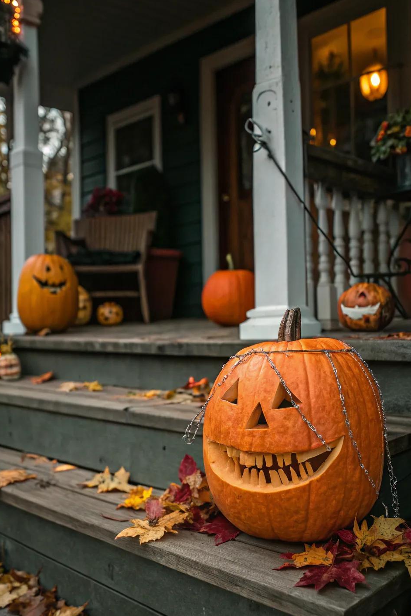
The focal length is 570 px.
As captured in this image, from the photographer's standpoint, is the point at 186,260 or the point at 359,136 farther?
the point at 186,260

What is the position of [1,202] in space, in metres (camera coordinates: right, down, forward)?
(-1.51, -0.78, 4.27)

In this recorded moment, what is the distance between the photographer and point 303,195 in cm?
238

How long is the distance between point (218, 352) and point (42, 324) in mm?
1558

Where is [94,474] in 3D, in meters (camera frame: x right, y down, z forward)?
(-0.42, 0.62, 2.16)

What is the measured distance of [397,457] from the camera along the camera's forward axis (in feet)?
5.23

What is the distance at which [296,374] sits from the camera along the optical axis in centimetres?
133

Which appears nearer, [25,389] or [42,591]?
[42,591]

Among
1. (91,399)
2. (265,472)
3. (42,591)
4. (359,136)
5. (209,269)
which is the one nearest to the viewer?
(265,472)

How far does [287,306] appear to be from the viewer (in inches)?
89.1

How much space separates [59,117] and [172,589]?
43.7 feet

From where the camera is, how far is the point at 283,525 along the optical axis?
1319 millimetres

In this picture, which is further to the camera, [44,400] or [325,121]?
[325,121]

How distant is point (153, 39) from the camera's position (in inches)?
218

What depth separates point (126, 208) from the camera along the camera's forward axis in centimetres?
606

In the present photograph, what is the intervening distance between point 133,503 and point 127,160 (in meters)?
4.90

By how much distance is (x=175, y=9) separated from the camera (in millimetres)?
4960

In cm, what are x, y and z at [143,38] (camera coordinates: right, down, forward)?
(-59, -259, 551)

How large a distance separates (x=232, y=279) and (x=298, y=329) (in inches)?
83.3

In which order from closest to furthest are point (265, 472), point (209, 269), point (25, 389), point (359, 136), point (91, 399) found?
point (265, 472), point (91, 399), point (25, 389), point (359, 136), point (209, 269)

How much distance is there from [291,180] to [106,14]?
3630mm

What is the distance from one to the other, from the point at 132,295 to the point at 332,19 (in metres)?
2.59

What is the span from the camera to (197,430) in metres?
1.75
